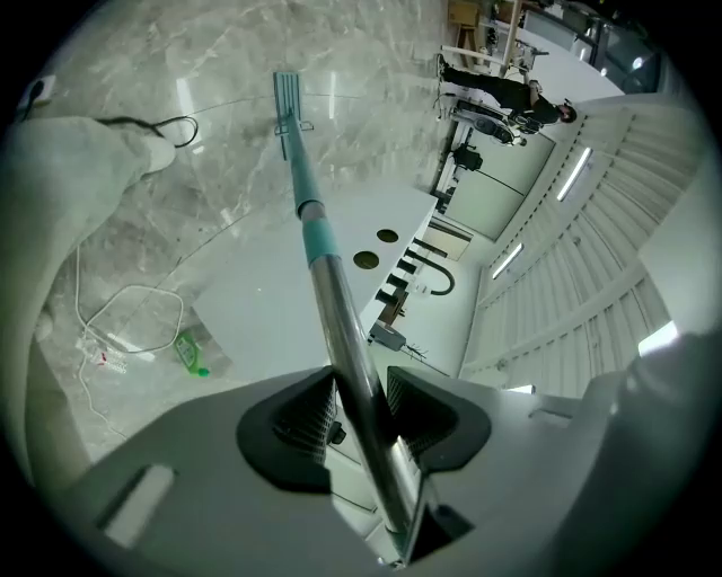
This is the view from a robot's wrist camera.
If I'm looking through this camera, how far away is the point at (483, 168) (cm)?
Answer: About 360.0 centimetres from the camera.
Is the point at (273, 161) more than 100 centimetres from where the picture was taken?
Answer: no
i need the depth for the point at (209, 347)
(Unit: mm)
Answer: It's roughly 664 millimetres from the lens.
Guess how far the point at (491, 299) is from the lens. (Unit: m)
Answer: Its depth is about 3.950 metres.
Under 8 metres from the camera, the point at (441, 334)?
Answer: yes
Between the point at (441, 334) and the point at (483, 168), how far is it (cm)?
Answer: About 479.6 centimetres apart.
